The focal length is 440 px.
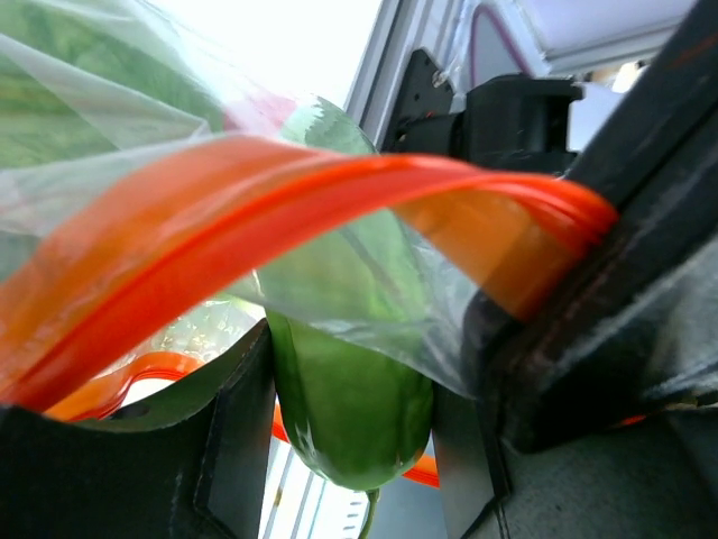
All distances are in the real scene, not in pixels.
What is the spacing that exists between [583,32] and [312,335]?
693 mm

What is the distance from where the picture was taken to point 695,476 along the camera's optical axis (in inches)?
1.26

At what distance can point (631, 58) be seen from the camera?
23.15 inches

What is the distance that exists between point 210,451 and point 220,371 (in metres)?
0.030

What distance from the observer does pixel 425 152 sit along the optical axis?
1.243 feet

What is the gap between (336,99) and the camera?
1.164ft

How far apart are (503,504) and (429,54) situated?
0.441 metres

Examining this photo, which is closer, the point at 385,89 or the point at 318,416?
the point at 318,416

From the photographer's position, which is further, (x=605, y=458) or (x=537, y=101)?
(x=537, y=101)

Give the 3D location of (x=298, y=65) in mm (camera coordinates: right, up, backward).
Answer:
(-46, 156, -327)

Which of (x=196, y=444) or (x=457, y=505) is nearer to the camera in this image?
(x=196, y=444)

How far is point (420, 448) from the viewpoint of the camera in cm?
10.9

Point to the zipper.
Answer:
(281,212)

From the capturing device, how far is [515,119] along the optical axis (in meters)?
0.307

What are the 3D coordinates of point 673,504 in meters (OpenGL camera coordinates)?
(0.025, -0.018, -0.034)

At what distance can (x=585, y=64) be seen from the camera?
2.041 ft

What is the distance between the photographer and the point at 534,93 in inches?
11.95

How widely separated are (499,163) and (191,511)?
302 millimetres
